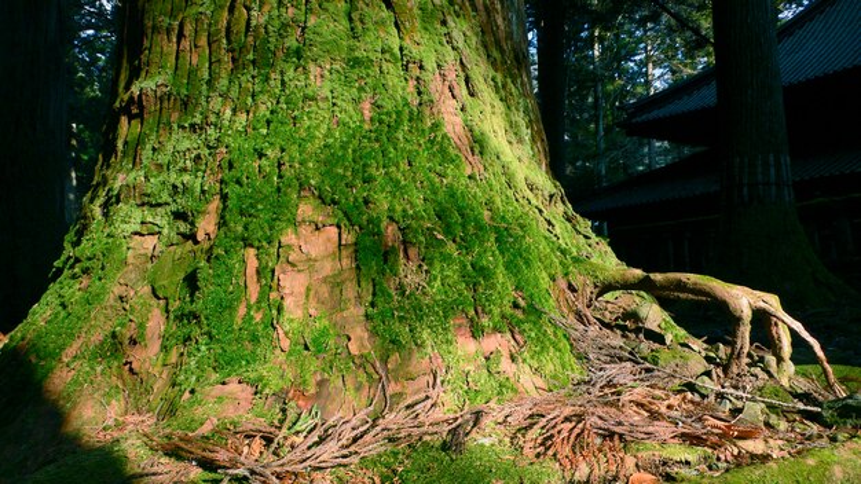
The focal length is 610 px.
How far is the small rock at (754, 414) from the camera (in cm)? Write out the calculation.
Opposite edges: (740, 413), (766, 418)
Actual size ≈ 7.7 cm
Apparent size = √((766 - 740)² + (418 - 413)²) = 26 px
Distance from the camera = focal length · actual size / apparent size = 610 · 7.7 / 26 = 180.7 cm
